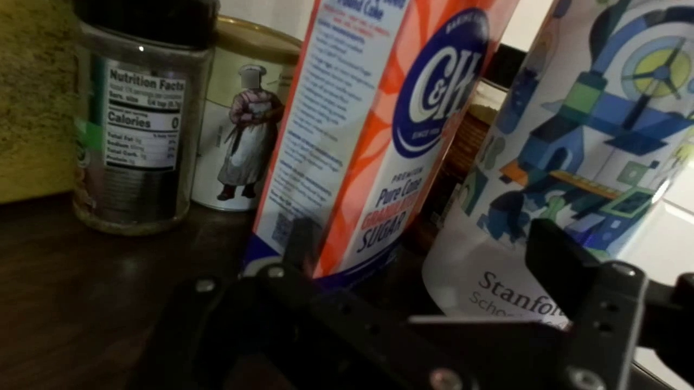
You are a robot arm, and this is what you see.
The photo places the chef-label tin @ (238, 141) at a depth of 9 inches.
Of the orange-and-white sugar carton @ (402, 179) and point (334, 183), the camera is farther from the orange-and-white sugar carton @ (402, 179).
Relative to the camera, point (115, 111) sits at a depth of 7 inches.
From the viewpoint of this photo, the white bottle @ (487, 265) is 7 inches away.
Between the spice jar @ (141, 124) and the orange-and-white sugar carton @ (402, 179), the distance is 5 inches.
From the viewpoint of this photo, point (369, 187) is 6 inches away.
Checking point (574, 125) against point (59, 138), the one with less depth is point (574, 125).
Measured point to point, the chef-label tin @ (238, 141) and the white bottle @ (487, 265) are 6 inches apart.
